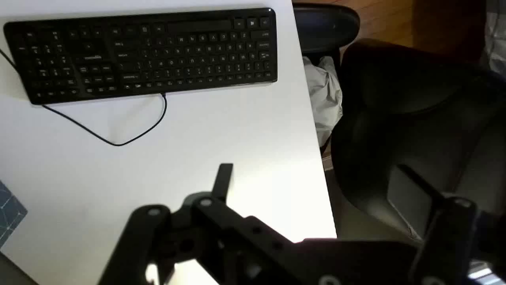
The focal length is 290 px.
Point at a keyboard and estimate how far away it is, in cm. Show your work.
Position in the image: (138, 56)
Opposite edges: (13, 64), (277, 47)
Span in pixels = sqrt((277 - 13)**2 + (64 - 47)**2) = 265 px
Physical span ~ 46.1 cm
Distance = focal length * physical span / span in pixels = 290 * 46.1 / 265 = 50.4 cm
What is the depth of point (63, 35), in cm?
48.7
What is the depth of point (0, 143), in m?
0.566
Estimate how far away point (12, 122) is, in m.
0.552
